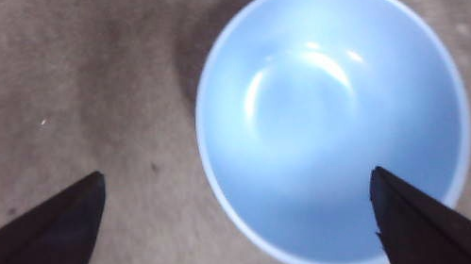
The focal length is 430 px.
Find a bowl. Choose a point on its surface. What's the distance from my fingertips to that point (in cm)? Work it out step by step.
Where the fingertips would meet: pixel (242, 181), depth ~ 12.3 cm
Bowl: pixel (333, 125), depth ~ 25.1 cm
Ahead = object depth - fingertip depth = 25.1 - 12.3 = 12.8 cm
Right of the fingertips ~ 5.4 cm
Down from the fingertips ~ -0.2 cm
Distance = sqrt(ahead**2 + right**2 + down**2) = sqrt(12.8**2 + 5.4**2 + (-0.2)**2) = 13.9 cm
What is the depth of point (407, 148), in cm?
23.7
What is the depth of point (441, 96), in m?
0.23
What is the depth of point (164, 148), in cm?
24.1
